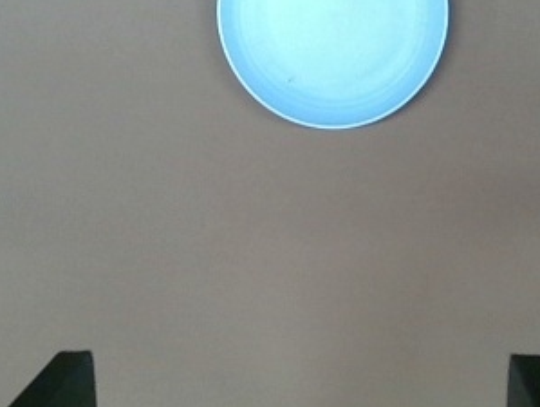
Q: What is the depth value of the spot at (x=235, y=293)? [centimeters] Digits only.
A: 70.3
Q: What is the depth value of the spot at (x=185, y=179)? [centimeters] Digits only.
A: 67.6
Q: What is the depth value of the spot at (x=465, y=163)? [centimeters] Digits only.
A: 62.7
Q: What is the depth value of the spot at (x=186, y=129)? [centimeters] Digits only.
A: 66.0
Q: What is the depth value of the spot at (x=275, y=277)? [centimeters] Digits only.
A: 69.1
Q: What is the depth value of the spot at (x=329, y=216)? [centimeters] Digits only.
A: 66.3
